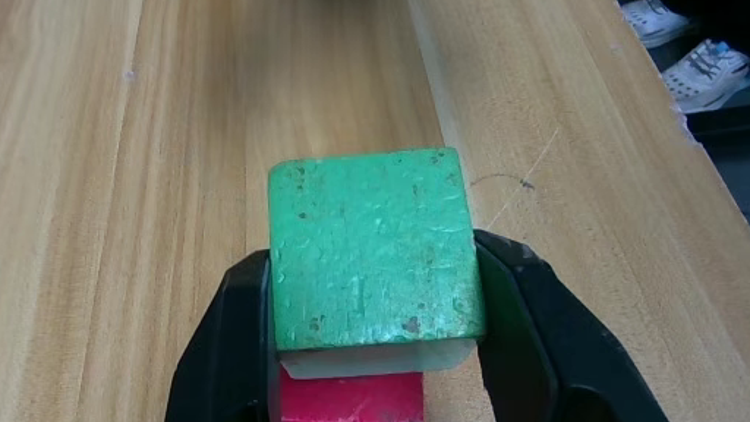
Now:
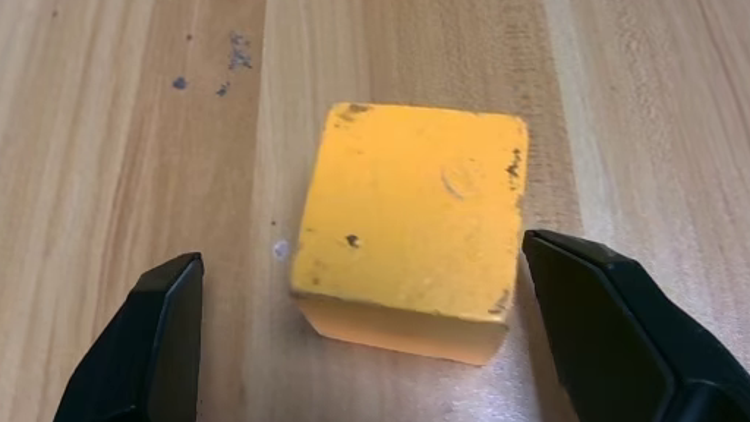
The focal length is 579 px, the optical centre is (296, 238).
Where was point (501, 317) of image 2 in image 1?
moved
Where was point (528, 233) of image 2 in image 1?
on the gripper
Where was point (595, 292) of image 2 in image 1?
on the gripper
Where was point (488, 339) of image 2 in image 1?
moved
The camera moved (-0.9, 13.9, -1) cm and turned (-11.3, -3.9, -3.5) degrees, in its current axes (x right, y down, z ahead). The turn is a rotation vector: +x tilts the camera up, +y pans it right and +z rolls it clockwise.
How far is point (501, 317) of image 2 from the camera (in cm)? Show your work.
In image 1: it moved, so can't triangulate
Depth by eye: about 9.1 cm
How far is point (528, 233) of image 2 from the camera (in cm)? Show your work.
In image 1: it moves with the camera, so can't triangulate
Depth by eye: about 12.0 cm
